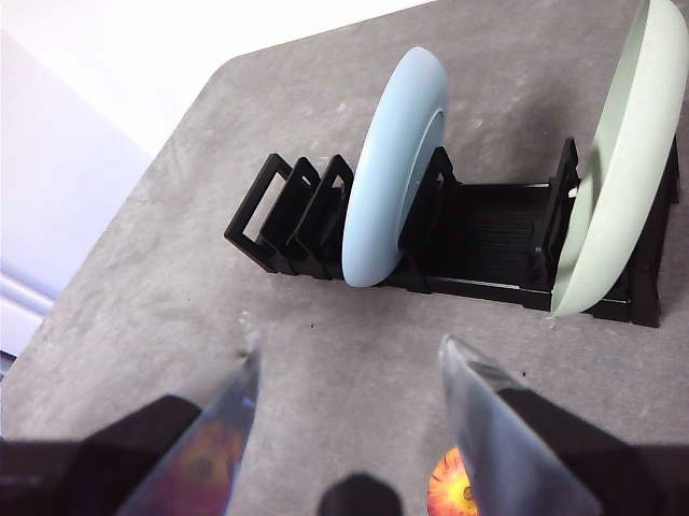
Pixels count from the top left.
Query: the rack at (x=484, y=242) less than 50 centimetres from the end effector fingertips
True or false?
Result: True
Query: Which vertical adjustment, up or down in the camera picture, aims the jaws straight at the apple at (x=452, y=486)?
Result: Down
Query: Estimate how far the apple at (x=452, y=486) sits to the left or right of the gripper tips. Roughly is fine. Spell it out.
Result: Right: six centimetres
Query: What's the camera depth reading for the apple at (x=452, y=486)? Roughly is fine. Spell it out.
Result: Twenty-nine centimetres
